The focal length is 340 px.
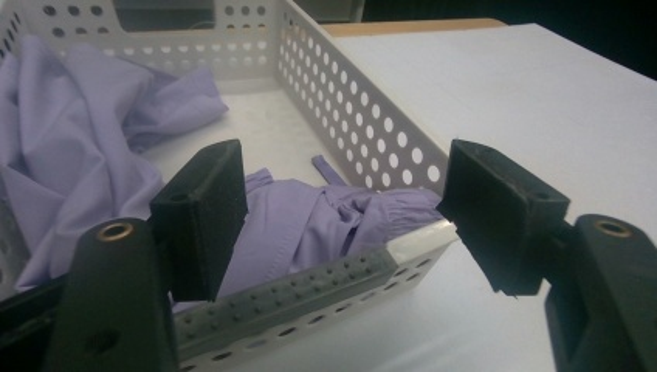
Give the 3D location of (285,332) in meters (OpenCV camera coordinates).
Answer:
(-0.020, 0.067, 0.154)

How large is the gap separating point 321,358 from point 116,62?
23.8 centimetres

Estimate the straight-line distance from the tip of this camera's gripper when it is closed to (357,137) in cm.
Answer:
13.5

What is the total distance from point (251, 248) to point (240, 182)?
0.144 ft

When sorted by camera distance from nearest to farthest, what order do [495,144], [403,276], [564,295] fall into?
1. [564,295]
2. [403,276]
3. [495,144]

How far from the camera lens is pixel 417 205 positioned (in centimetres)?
15.9

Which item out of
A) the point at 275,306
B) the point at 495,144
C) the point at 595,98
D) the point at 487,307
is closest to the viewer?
the point at 275,306

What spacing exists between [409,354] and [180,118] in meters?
0.225

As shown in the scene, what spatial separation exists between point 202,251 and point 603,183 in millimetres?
376

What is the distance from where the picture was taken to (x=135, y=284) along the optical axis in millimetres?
58

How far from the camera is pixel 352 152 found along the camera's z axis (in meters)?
0.248

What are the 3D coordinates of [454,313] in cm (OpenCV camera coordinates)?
(7.4, 7.5, 19.7)

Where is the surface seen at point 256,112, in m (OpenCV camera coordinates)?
(-0.067, -0.069, 0.313)

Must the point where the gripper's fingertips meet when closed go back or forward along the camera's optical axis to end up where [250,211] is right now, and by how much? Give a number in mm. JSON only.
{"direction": "forward", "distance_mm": 49}

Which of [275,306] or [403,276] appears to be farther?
[403,276]

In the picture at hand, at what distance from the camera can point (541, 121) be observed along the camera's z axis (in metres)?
0.387

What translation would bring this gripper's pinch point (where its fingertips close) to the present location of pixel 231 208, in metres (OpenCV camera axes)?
(-0.032, 0.011, -0.013)

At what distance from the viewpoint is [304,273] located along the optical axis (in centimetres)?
11.0

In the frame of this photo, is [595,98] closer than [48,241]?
No

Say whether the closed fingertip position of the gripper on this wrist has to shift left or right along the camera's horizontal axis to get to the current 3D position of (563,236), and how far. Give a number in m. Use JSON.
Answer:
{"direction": "right", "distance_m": 0.048}

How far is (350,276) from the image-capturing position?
0.112m

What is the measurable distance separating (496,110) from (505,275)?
360 millimetres

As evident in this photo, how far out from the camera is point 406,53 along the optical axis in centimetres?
47.6

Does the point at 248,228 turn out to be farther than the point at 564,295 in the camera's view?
Yes

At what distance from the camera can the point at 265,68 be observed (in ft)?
1.141

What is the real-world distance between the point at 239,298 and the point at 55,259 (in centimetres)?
7.9

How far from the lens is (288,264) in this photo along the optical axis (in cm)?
13.9
